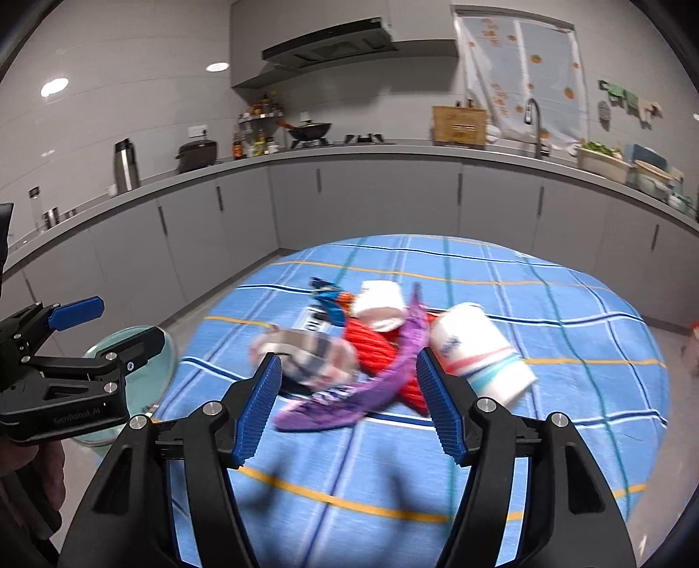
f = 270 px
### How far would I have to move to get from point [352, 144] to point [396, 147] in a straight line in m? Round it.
0.3 meters

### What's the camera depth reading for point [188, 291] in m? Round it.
1.3 meters

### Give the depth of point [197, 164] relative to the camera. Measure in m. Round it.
1.4 meters

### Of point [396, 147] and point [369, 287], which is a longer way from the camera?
Point [396, 147]

